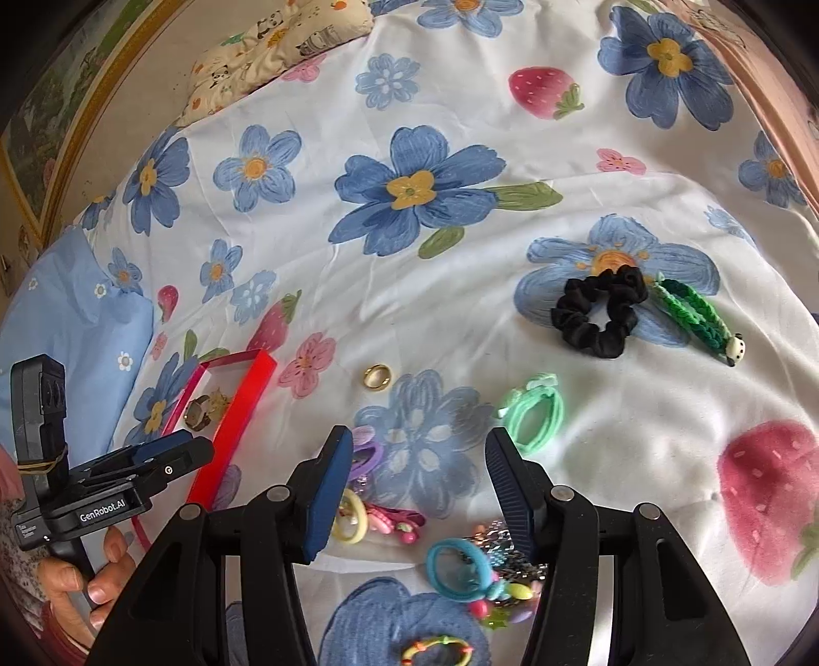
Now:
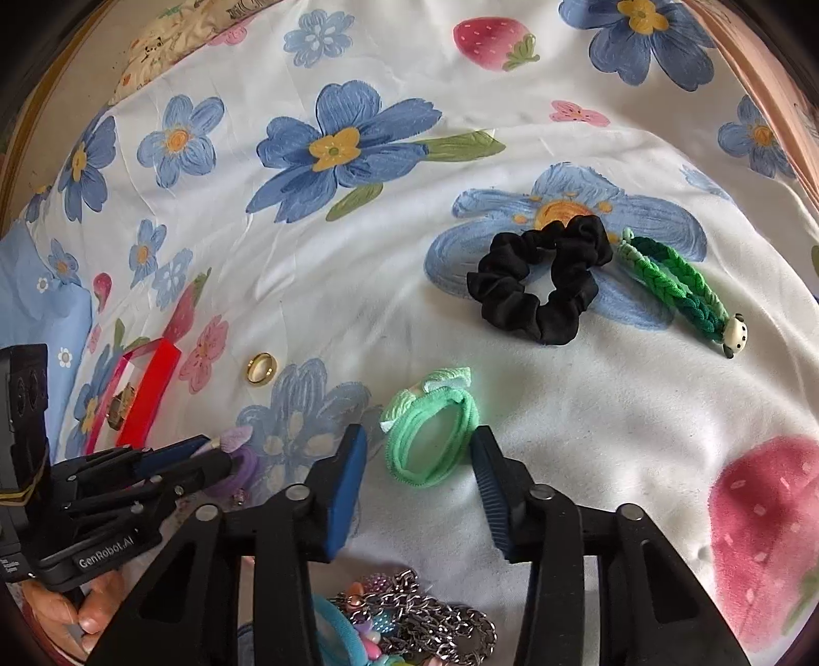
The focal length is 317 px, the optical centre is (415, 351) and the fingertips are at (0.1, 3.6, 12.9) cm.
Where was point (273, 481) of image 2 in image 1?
[396, 463]
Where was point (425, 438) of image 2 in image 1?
[528, 421]
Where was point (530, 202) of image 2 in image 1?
[587, 251]
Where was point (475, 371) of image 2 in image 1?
[559, 375]
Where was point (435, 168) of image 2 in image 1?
[507, 216]
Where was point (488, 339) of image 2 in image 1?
[566, 355]
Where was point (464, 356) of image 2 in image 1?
[549, 366]
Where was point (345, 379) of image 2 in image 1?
[458, 384]
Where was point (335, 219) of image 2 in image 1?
[429, 257]
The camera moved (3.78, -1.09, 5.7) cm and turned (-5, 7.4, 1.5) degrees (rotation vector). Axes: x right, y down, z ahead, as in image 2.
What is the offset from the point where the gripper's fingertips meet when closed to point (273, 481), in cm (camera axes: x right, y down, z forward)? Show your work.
In image 1: (396, 463)
Lens distortion: too large to triangulate
Depth by eye ~ 14.2 cm
Right of the camera ~ -7.3 cm
Down from the camera ~ 6.7 cm
Offset = (right, down, depth) - fingertips = (-7.3, 6.7, 14.2) - (0.1, 3.6, 12.9) = (-7.4, 3.1, 1.3) cm
Between the fingers? no
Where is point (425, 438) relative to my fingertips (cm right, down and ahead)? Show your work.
In image 1: (528, 421)
Lens distortion: too large to triangulate
Depth by eye ~ 12.2 cm
Right of the camera = (x - centre x) * depth / focal length = (425 - 415) * 12.2 / 317 = 0.4 cm
Down from the camera = (y - centre y) * depth / focal length = (438 - 351) * 12.2 / 317 = 3.3 cm
Offset = (right, down, depth) - fingertips = (0.4, 3.3, 12.2) - (0.1, 3.6, 12.9) = (0.3, -0.3, -0.7) cm
Between the fingers? yes
